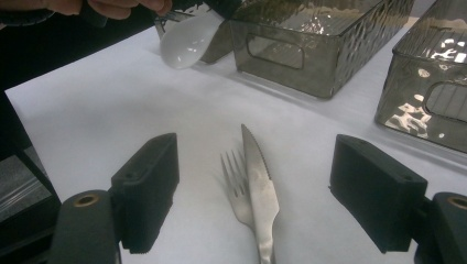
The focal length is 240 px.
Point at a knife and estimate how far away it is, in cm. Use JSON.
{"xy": [264, 204], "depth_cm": 17.9}
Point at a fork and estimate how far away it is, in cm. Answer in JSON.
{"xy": [236, 178], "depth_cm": 22.0}
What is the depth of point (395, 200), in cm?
6.8
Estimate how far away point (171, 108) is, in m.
0.32
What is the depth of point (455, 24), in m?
0.34
